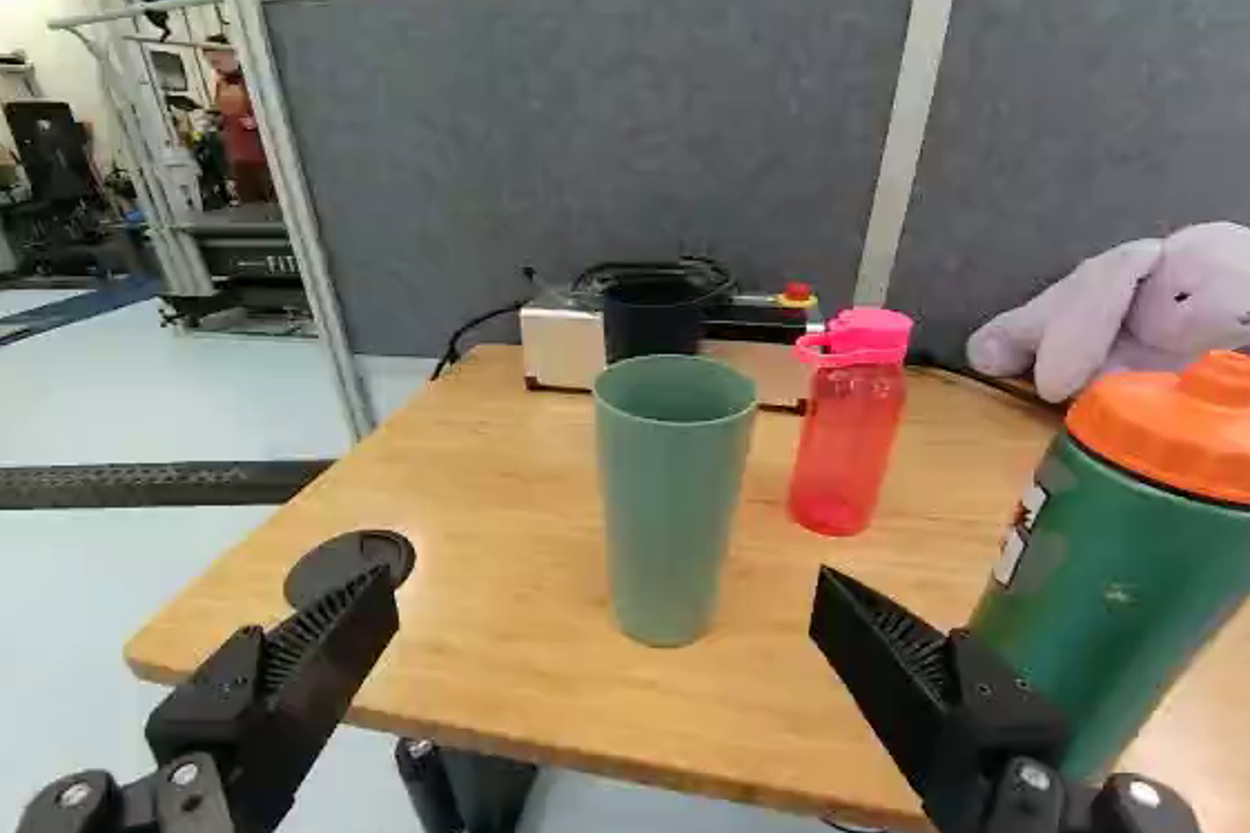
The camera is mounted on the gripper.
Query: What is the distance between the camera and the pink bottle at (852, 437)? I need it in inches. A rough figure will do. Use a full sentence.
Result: The estimated depth of the pink bottle at (852, 437) from the camera is 15in.
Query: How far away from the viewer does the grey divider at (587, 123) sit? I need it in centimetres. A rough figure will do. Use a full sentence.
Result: The grey divider at (587, 123) lies at roughly 69cm from the camera.
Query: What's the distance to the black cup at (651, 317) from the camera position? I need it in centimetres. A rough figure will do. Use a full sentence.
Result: In camera coordinates, the black cup at (651, 317) has a depth of 42cm.
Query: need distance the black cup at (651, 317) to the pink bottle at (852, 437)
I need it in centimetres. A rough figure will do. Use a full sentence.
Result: The pink bottle at (852, 437) lies at a distance from the black cup at (651, 317) of about 18cm.
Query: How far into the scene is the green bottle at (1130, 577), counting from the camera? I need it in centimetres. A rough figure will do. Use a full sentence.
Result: The distance between the lens and the green bottle at (1130, 577) is 18cm.
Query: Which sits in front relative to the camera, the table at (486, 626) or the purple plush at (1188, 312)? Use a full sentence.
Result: The table at (486, 626) and the purple plush at (1188, 312) differ in depth, and the closer of them is the table.
